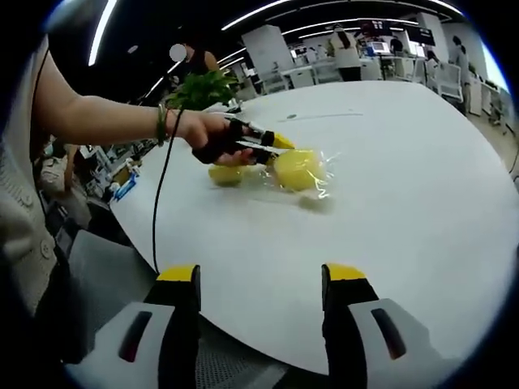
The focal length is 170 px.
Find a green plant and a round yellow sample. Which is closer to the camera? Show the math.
Green plant: pixel (199, 92), depth ≈ 67.3 cm
Round yellow sample: pixel (298, 169), depth ≈ 26.5 cm
Compare the depths: 26.5 < 67.3
Closer: round yellow sample
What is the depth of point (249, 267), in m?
0.211
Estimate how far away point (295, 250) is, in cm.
20.6
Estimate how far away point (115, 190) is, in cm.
83.3
